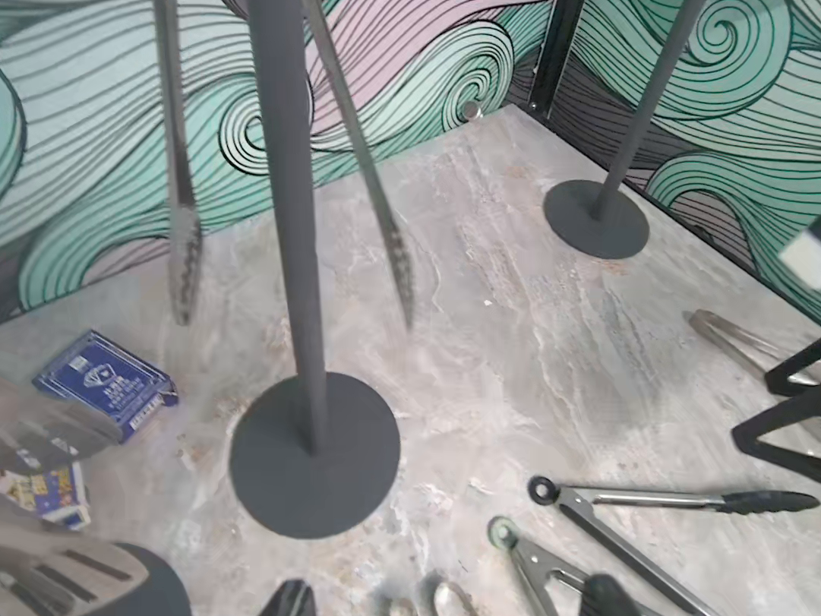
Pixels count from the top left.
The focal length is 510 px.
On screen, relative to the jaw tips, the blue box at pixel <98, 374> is higher.
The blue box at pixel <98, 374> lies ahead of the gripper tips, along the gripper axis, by 299 millimetres.
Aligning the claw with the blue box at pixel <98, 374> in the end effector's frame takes 295 millimetres left and 158 millimetres down.
